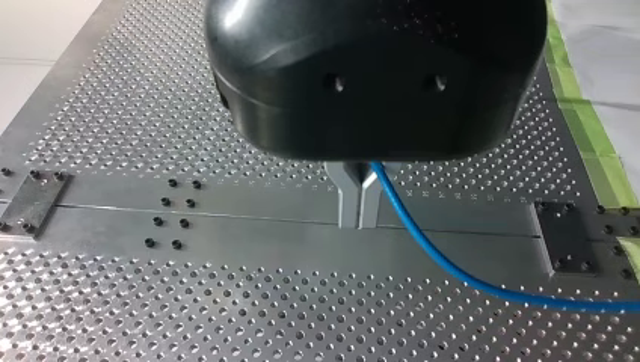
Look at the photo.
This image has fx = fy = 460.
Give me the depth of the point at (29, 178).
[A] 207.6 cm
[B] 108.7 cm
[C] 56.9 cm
C
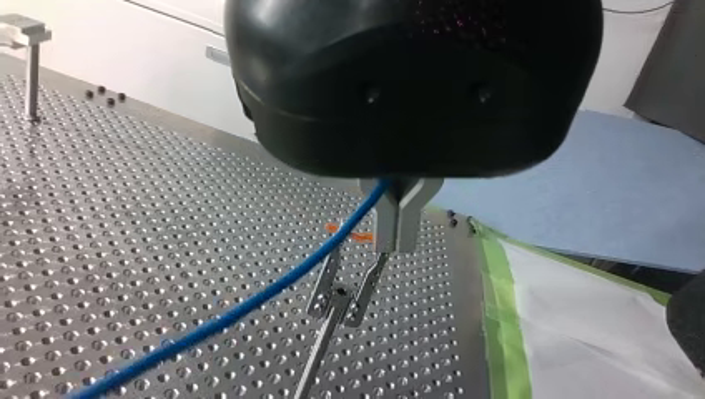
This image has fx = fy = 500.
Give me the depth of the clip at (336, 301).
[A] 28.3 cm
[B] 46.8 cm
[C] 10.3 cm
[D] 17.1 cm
A
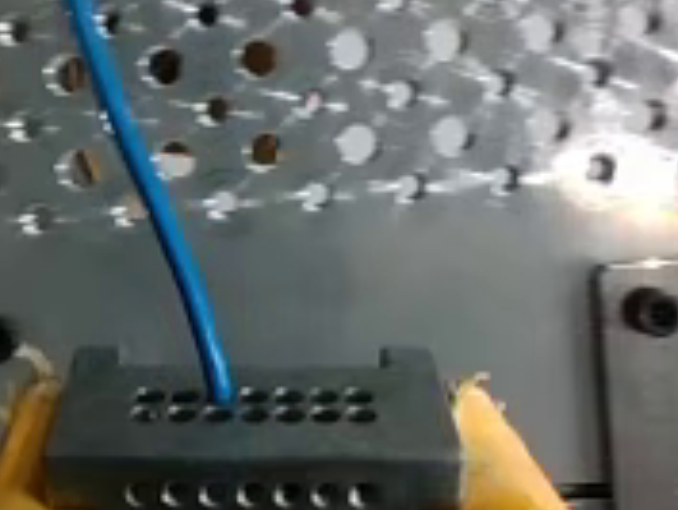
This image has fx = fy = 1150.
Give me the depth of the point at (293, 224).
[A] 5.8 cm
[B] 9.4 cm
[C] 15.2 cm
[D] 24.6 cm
D
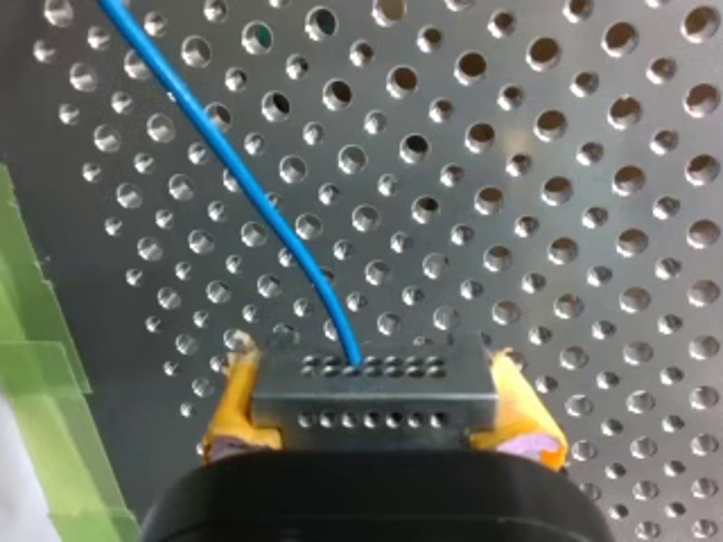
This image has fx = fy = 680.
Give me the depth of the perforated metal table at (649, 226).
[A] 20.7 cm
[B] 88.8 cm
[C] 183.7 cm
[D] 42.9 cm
A
